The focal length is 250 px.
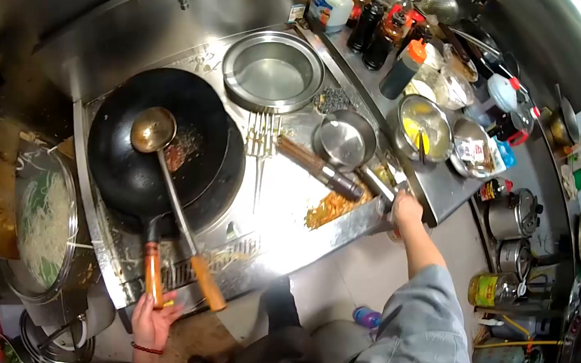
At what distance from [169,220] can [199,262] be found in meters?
0.165

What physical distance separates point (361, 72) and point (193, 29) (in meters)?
0.642

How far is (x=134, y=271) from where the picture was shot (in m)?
0.554

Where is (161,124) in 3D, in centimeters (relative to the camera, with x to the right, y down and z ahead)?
(-33.6, -14.9, 58.8)

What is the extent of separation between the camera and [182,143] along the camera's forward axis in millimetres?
623

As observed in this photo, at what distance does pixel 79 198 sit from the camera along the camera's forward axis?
543 millimetres

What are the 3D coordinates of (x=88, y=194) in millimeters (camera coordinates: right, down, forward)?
(-572, 38, 546)

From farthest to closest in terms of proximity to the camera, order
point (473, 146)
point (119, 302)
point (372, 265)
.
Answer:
point (372, 265) > point (473, 146) > point (119, 302)

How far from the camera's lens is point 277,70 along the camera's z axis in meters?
0.775

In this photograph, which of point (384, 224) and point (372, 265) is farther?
point (372, 265)

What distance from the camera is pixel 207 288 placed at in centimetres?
40.4

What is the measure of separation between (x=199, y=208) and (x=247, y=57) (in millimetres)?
642

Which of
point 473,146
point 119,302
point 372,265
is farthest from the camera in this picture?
point 372,265

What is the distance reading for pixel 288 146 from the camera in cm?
66.2

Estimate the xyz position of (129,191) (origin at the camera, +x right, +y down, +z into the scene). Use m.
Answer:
(-0.368, 0.025, 0.494)

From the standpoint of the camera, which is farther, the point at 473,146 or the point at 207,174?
the point at 473,146

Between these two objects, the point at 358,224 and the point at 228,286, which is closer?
the point at 228,286

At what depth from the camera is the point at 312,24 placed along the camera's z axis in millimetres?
794

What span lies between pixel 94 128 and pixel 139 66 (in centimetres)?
36.2

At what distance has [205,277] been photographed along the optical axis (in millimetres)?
412

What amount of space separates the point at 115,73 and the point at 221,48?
415 millimetres

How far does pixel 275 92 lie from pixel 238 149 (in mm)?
328

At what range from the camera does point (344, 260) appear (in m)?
1.471
